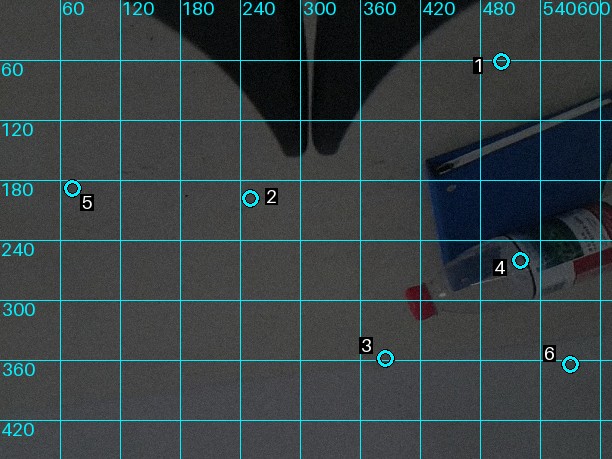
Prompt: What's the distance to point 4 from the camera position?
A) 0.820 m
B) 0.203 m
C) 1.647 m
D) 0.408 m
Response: D

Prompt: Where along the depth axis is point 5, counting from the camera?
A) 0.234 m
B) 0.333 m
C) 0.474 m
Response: B

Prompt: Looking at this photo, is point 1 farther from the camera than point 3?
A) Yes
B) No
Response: B

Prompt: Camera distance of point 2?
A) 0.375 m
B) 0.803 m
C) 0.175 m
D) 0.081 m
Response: A

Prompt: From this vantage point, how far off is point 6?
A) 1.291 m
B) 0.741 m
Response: B

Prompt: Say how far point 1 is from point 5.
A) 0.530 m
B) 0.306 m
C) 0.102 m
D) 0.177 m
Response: B

